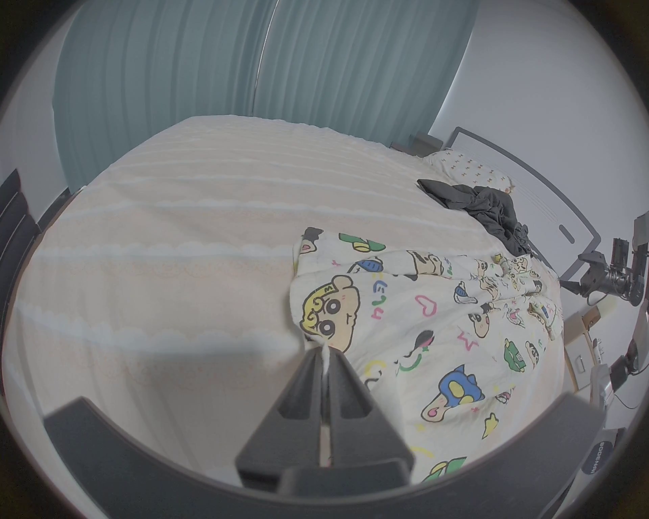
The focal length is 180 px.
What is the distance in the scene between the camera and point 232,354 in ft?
0.291

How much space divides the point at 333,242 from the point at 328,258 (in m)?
0.019

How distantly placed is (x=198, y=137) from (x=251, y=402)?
0.591 metres

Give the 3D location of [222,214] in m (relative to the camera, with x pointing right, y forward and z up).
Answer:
(-0.108, 0.170, 0.049)

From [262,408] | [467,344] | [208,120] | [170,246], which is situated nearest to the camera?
[262,408]

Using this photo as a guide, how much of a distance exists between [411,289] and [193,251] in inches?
7.12

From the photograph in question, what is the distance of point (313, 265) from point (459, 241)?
321mm

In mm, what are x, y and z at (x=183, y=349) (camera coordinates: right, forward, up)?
(-83, 80, -54)

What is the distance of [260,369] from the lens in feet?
0.289

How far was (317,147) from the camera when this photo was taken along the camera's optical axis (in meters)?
0.477

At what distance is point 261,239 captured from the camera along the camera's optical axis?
159 mm

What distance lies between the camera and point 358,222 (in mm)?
224

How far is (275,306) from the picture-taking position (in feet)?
0.391

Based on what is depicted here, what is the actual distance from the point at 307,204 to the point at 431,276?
16.7cm

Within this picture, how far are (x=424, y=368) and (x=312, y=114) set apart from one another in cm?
148.0

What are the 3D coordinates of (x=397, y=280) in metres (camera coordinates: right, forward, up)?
(0.055, 0.125, -0.016)

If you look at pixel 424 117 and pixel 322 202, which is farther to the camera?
pixel 424 117

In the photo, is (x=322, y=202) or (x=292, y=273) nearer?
(x=292, y=273)

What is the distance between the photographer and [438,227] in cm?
30.3

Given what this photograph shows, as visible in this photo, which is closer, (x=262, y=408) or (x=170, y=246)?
(x=262, y=408)

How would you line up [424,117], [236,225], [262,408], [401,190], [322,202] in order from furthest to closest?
[424,117]
[401,190]
[322,202]
[236,225]
[262,408]

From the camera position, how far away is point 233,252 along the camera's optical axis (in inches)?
5.53

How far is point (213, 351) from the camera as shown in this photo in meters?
0.086
